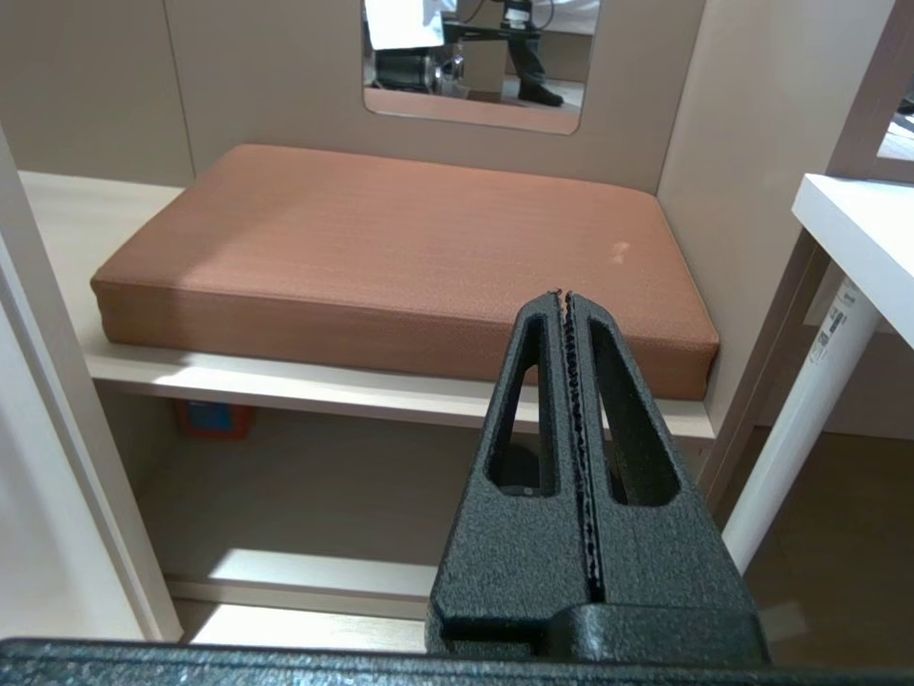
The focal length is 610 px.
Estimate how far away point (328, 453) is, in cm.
103.9
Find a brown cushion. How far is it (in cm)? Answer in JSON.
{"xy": [405, 239], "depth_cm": 76.5}
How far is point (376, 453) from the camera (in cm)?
105.2
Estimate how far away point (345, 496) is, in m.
0.983
